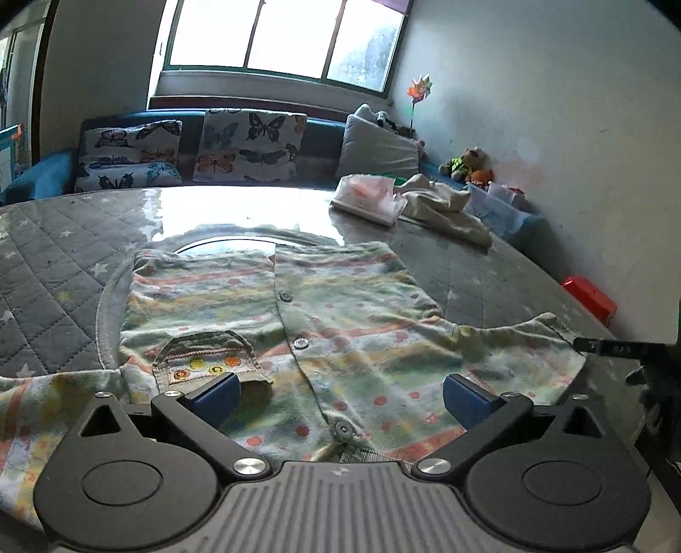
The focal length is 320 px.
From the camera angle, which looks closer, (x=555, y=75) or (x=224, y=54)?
(x=555, y=75)

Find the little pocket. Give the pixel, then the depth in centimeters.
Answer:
[208, 357], 23.7 centimeters

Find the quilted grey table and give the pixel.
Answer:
[55,272]

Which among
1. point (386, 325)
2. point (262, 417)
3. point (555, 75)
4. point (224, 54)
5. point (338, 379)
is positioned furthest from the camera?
point (224, 54)

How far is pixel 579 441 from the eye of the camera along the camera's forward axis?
54 mm

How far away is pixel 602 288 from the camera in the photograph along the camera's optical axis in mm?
1267

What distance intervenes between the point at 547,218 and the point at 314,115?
180.2 cm

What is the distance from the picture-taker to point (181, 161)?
60.09 inches

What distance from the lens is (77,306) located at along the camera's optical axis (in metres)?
0.24

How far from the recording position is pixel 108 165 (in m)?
1.22

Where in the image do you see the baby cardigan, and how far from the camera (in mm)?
(323, 323), 303 mm

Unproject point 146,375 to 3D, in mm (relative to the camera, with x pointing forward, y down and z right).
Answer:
(197, 55, -143)

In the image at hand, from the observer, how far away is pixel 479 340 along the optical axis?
322mm

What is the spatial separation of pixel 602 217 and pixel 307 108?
7.000 ft

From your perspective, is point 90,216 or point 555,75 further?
point 555,75

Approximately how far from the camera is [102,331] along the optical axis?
22.6 cm

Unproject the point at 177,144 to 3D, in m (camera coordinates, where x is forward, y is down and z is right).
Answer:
(1.445, -0.871, -0.919)

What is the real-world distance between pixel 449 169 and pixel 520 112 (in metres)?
0.68

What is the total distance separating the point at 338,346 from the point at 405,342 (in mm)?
67

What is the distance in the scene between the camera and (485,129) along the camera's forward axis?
181.3 centimetres
